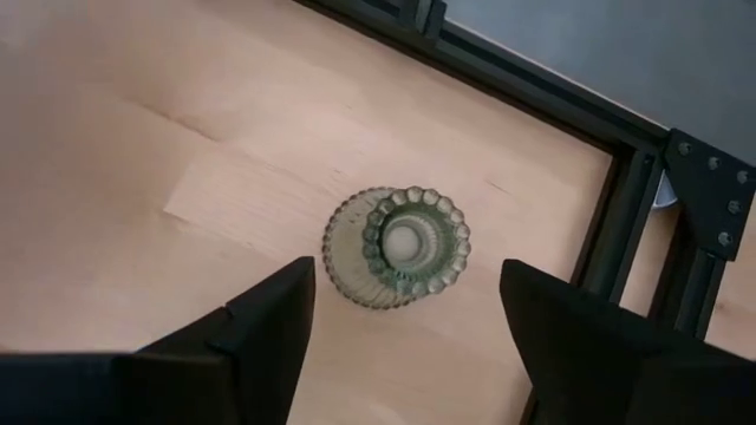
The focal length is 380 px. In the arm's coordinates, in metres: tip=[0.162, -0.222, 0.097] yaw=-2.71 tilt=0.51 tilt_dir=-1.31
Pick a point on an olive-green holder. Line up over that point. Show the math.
Olive-green holder: at (397, 246)
Going straight down, the gripper lands at: (400, 276)
Error right in the picture ≈ -0.001 m
Error up in the picture ≈ 0.010 m
Picture right, in the arm's axes = (cos(yaw), sin(yaw)) = (cos(-2.71), sin(-2.71)) = (-0.908, -0.418)
Picture up, in the arm's axes = (-sin(yaw), cos(yaw)) = (0.418, -0.908)
Move = error right · picture right + error up · picture up = -0.001 · (-0.908, -0.418) + 0.010 · (0.418, -0.908) = (0.005, -0.009) m
Target = tip + move = (0.162, -0.222) + (0.005, -0.009) = (0.167, -0.231) m
Distance to move = √(0.005² + (-0.009)²) = 0.010 m
Lined up before moving (within 0.02 m)? 0.010 < 0.02, so yes
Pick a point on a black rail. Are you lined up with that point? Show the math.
Black rail: at (614, 236)
Going straight down, the gripper lands at: (400, 276)
Error right in the picture ≈ 0.140 m
Error up in the picture ≈ 0.022 m
Picture right, in the arm's axes = (cos(yaw), sin(yaw)) = (cos(-2.71), sin(-2.71)) = (-0.908, -0.418)
Picture up, in the arm's axes = (-sin(yaw), cos(yaw)) = (0.418, -0.908)
Move = error right · picture right + error up · picture up = 0.140 · (-0.908, -0.418) + 0.022 · (0.418, -0.908) = (-0.118, -0.078) m
Target = tip + move = (0.162, -0.222) + (-0.118, -0.078) = (0.044, -0.300) m
Distance to move = √((-0.118)² + (-0.078)²) = 0.141 m
Lined up (within 0.02 m)? 0.141 ≥ 0.02, so no
